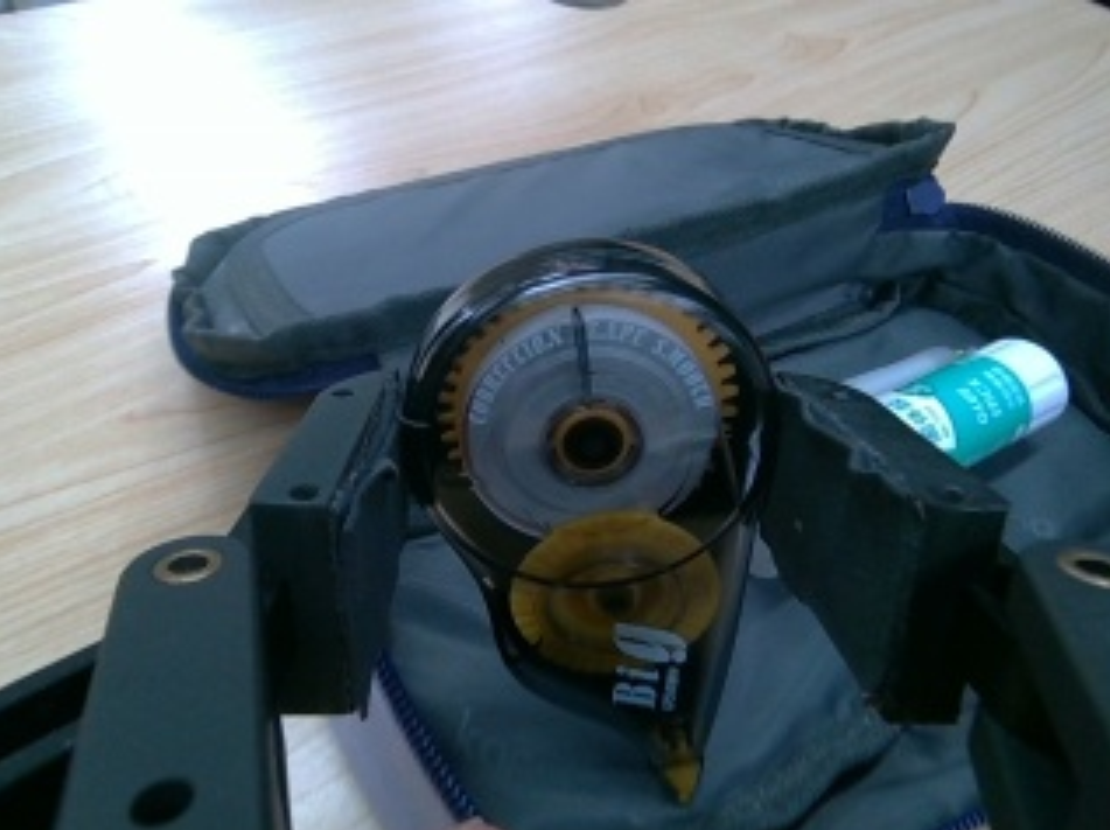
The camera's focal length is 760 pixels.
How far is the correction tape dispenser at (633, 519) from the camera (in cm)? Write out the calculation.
True size: about 4.4 cm
Edge pixels: (423, 499), (754, 531)
Size in the image = sqrt((754 - 423)^2 + (531 - 499)^2) = 333 px
Depth = focal length * true size / size in the image = 760 * 4.4 / 333 = 10.0 cm
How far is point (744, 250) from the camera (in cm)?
19.5
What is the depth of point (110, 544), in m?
0.177
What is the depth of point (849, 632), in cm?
8.1
